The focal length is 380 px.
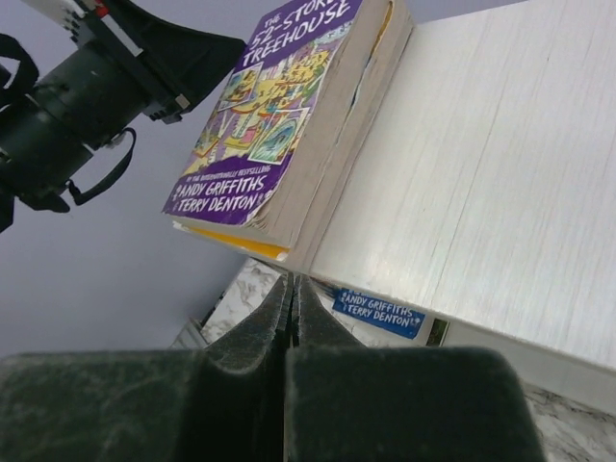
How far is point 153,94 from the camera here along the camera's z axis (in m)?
0.273

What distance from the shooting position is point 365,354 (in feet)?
0.110

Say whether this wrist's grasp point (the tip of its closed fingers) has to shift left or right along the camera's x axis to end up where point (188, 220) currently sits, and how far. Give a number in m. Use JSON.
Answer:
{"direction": "left", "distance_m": 0.080}

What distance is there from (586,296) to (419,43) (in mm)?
197

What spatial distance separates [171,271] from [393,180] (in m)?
0.630

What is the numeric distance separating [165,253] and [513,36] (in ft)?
2.189

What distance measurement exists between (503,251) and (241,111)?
7.99 inches

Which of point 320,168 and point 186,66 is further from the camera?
point 186,66

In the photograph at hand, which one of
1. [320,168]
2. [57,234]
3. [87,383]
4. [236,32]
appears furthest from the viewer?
[236,32]

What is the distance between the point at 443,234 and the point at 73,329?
717 mm

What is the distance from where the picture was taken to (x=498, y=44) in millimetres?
224

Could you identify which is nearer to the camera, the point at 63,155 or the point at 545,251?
the point at 545,251

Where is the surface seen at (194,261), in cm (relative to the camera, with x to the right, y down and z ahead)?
(-23.9, 5.7, 77.7)

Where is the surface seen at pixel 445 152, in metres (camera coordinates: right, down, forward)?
(0.077, -0.046, 0.215)

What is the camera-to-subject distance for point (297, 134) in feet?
0.709

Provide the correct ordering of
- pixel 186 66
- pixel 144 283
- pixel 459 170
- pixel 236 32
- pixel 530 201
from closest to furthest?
1. pixel 530 201
2. pixel 459 170
3. pixel 186 66
4. pixel 236 32
5. pixel 144 283

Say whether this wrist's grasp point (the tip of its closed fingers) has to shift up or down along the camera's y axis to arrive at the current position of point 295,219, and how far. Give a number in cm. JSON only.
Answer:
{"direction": "up", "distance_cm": 2.7}

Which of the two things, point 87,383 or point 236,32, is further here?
point 236,32

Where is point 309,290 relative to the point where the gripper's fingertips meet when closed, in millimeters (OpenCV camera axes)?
(5, -1, -26)

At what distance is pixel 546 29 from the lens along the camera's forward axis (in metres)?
0.210

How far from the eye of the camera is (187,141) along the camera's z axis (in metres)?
0.673

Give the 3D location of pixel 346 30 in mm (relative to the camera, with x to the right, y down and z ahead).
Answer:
(22, -126, 232)

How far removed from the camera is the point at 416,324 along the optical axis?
43.3cm

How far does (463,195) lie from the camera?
0.197 m

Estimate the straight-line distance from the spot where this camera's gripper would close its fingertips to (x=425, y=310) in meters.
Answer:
0.077

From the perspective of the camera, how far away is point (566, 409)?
1.334 feet

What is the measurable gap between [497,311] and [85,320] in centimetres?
73.0
